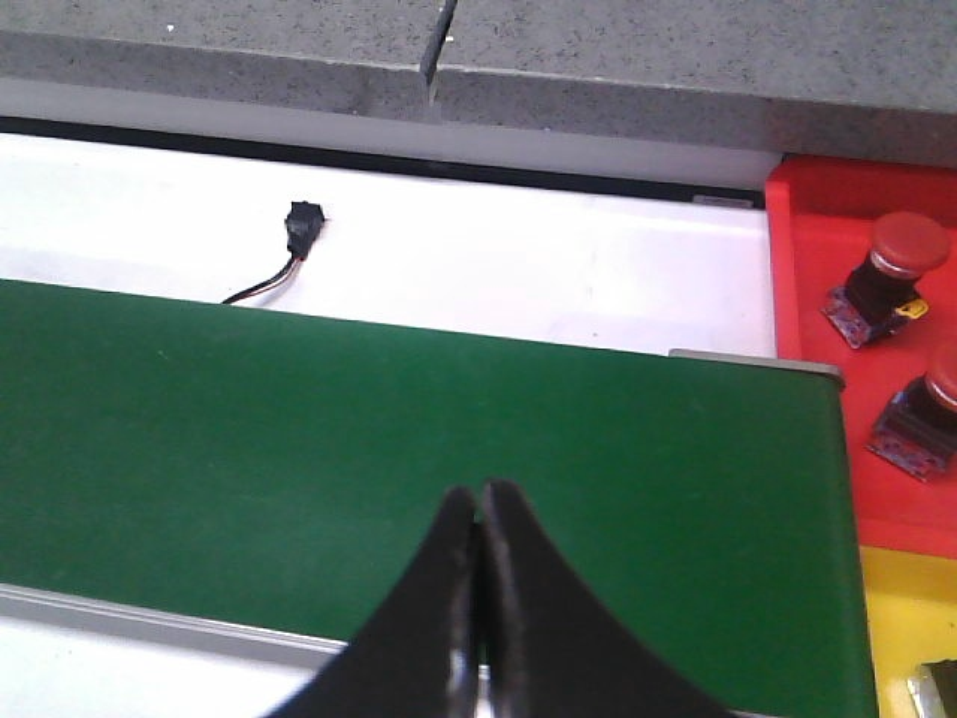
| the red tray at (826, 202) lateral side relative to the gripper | right |
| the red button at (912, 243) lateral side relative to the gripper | right |
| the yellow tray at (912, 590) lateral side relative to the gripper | right |
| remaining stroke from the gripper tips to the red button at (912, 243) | 27.1 cm |
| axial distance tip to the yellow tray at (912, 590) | 18.8 cm |
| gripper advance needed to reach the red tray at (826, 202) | 38.1 cm |
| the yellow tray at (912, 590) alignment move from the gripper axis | right 20.1 cm; down 15.9 cm |
